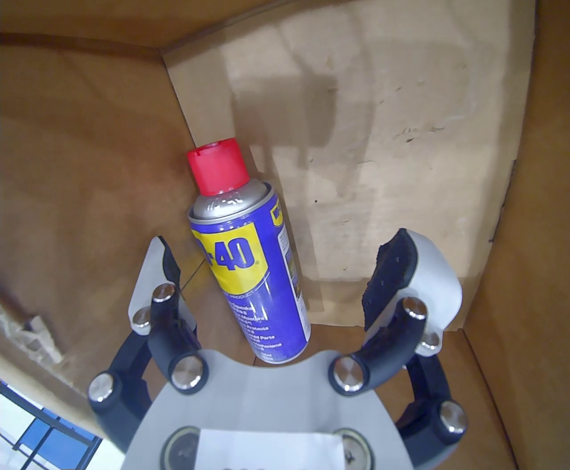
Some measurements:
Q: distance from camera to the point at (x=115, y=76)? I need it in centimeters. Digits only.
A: 10.6
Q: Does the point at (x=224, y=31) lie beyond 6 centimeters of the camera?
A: yes
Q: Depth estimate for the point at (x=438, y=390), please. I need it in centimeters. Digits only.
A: 6.5
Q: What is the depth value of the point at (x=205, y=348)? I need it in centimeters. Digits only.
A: 15.8
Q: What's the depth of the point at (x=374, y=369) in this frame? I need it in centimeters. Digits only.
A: 5.8
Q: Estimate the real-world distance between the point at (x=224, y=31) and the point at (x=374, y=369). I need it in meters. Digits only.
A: 0.182
